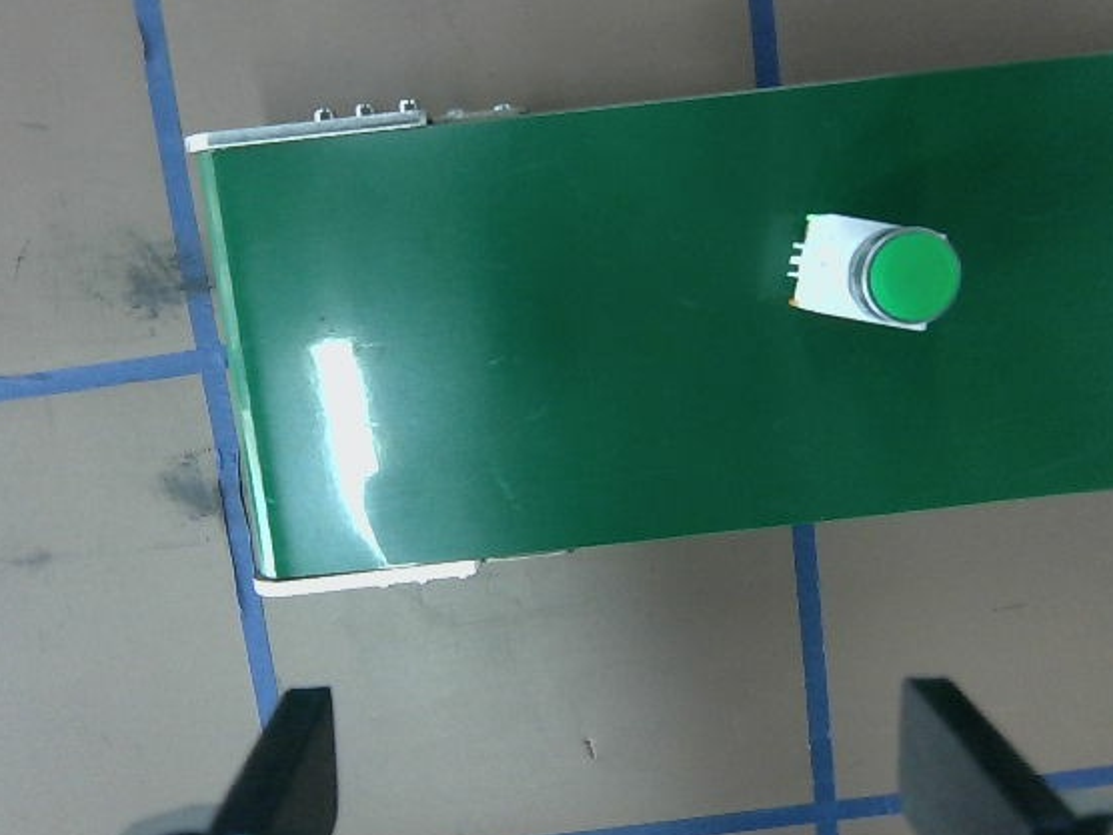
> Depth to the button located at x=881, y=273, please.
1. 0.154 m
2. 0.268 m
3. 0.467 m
2.
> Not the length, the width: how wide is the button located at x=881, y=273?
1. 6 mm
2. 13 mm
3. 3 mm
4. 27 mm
4.
